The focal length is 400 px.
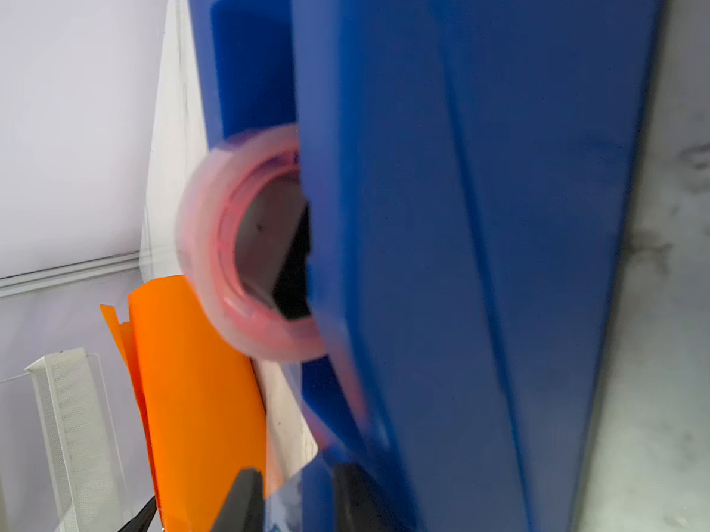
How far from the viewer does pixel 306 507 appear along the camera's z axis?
0.102m

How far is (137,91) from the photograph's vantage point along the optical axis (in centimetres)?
38.3

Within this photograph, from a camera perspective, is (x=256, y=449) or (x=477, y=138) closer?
(x=477, y=138)

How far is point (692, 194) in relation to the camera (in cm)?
8.2

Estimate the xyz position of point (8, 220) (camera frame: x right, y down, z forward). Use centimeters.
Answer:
(-50.5, -6.2, 51.3)

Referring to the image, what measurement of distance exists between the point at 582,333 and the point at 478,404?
2.7 cm

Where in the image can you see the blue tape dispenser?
(470, 221)

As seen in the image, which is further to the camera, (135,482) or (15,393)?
(135,482)

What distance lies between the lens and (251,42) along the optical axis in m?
0.074

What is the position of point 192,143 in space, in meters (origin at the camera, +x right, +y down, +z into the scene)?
(-0.134, -0.094, 0.312)

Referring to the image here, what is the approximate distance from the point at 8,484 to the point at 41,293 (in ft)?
1.069

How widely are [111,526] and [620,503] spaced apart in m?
0.770

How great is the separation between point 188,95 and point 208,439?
0.780 feet

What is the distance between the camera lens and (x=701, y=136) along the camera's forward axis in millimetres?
80

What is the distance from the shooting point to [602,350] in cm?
9.3

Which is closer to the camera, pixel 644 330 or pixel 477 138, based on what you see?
pixel 477 138

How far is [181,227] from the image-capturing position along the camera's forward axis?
70mm

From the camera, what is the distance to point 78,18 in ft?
0.947
